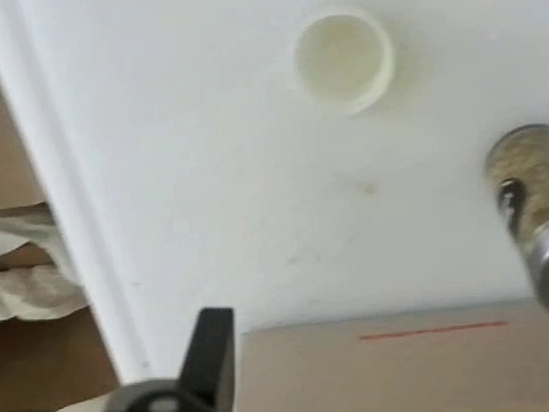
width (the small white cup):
4 centimetres.
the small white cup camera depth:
32 centimetres.
